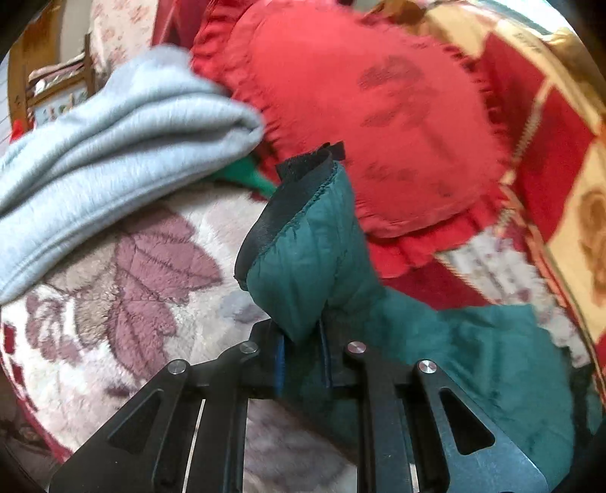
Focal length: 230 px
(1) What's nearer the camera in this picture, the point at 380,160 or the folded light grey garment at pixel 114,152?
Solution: the folded light grey garment at pixel 114,152
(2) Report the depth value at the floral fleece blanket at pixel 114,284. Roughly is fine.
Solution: 129 millimeters
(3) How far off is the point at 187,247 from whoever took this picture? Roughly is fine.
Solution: 170 millimeters
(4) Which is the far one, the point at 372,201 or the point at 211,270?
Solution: the point at 372,201
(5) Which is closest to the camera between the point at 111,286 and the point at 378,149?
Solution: the point at 111,286
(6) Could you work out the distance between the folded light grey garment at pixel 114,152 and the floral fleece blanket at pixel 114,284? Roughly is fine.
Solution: 102 millimeters
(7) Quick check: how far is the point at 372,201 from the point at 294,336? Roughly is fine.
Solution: 163 millimeters
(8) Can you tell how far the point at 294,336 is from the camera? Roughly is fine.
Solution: 91 millimeters
